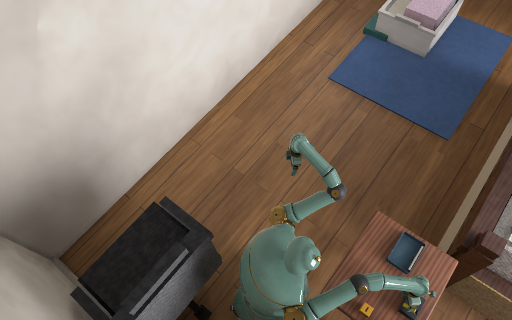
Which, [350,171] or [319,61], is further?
[319,61]

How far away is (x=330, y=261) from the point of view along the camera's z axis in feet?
9.337

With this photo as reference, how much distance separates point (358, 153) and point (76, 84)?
89.72 inches

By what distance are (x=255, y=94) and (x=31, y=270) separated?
2372 mm

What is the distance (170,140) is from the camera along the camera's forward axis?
3.360 metres

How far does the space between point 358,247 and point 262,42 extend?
240.3cm

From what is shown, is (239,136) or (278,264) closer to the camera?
(278,264)

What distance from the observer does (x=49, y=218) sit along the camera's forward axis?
8.737 ft

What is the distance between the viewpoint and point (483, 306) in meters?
2.431

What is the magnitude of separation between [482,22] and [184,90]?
327.7cm

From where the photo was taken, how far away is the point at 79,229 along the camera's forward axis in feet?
9.834

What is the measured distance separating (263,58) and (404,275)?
266.2 centimetres

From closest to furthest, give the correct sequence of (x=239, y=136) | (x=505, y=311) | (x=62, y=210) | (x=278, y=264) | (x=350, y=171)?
(x=278, y=264) → (x=505, y=311) → (x=62, y=210) → (x=350, y=171) → (x=239, y=136)

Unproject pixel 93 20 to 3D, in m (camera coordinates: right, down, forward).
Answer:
(-0.917, -0.788, 2.112)

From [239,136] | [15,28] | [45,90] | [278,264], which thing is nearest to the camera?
[278,264]

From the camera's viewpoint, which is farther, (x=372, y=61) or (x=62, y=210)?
(x=372, y=61)

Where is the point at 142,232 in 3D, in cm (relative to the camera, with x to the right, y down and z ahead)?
(-72.2, 46.1, 238.1)

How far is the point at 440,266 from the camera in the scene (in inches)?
79.12

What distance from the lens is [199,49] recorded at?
3.006m

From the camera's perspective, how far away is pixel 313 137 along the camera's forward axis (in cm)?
340.9

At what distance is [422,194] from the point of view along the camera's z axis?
3.074 meters

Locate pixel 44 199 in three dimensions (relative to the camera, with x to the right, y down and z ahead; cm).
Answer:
(-143.0, 26.7, 253.0)

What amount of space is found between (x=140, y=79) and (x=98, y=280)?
1.363 m
